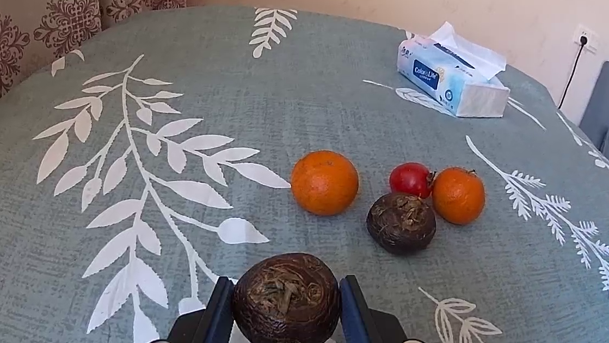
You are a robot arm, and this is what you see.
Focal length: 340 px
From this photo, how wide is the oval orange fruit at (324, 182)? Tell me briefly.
Roughly 4 cm.
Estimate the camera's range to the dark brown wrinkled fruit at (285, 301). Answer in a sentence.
It's roughly 11 cm from the lens.
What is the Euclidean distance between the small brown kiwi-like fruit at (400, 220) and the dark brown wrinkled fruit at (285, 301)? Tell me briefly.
Straight line: 10 cm.
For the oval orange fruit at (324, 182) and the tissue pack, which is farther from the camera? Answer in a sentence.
The tissue pack is further.
